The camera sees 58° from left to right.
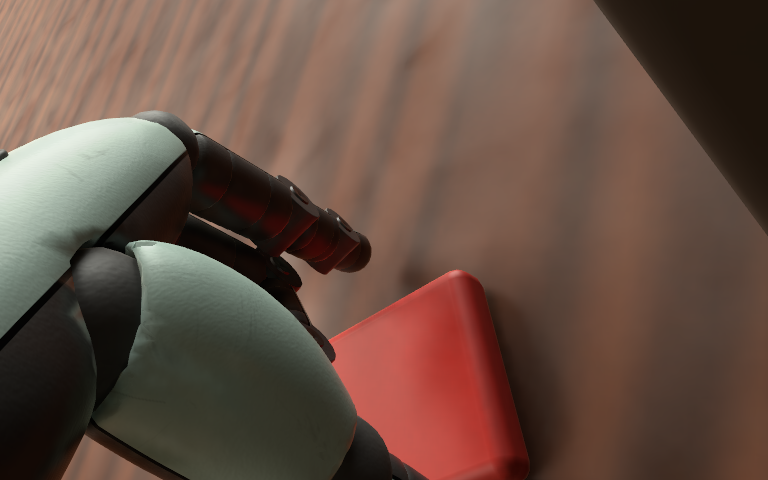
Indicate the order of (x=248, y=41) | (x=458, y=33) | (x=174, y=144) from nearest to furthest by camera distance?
(x=174, y=144) < (x=458, y=33) < (x=248, y=41)

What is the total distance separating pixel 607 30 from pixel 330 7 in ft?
0.43

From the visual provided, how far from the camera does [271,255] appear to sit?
152mm

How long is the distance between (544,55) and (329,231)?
7.6 cm

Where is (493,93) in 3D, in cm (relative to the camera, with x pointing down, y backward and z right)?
(-4.1, -19.1, 3.0)

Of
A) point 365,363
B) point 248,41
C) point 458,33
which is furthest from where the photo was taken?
point 248,41

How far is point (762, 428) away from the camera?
0.384ft

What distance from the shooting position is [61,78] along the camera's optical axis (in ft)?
1.59

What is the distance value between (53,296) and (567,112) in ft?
0.44

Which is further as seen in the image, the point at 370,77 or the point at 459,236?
the point at 370,77

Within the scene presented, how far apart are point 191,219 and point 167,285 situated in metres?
0.06

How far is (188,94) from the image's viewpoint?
32.8cm

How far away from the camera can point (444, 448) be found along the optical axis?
143 millimetres

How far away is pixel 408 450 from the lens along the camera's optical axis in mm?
149

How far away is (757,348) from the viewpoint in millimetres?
122

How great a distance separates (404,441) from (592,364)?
0.143ft

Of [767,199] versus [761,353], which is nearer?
[767,199]

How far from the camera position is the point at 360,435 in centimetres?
9.4

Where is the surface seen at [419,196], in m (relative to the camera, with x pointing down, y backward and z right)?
(-0.012, -0.195, 0.010)

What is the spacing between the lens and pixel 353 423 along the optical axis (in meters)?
0.09

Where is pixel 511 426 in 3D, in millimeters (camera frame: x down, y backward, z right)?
(38, -140, 26)

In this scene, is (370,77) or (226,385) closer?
(226,385)

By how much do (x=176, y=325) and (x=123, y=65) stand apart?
1.228 feet
